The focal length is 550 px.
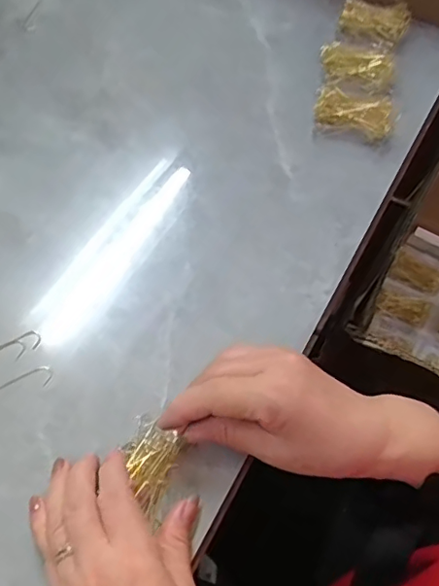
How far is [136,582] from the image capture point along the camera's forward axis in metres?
0.262

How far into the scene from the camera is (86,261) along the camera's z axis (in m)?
0.420

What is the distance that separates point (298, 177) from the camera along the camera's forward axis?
1.602ft

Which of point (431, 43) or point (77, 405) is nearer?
point (77, 405)

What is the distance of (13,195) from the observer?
1.477 ft

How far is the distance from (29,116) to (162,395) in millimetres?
301

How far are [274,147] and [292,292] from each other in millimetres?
153

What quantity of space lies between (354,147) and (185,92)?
16.9 cm

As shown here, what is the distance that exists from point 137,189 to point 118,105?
0.104m

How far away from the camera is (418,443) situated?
319 millimetres

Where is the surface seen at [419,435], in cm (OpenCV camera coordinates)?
(11.8, 8.5, 32.0)

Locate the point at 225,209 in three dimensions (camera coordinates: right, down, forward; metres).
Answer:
(0.005, -0.068, 0.458)

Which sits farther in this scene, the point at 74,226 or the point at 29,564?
the point at 74,226

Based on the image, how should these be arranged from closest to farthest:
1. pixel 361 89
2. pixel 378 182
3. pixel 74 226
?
1. pixel 74 226
2. pixel 378 182
3. pixel 361 89

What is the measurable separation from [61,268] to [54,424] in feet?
0.399

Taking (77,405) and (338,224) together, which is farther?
(338,224)

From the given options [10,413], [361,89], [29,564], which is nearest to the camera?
[29,564]

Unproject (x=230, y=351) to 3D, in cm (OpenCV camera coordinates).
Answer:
(0.7, 3.6, 33.5)

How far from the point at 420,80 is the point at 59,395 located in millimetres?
454

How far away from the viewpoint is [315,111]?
511mm

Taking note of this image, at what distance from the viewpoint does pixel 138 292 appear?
41.1cm

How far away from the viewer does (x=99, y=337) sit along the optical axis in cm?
38.7

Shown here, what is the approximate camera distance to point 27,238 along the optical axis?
1.404 ft
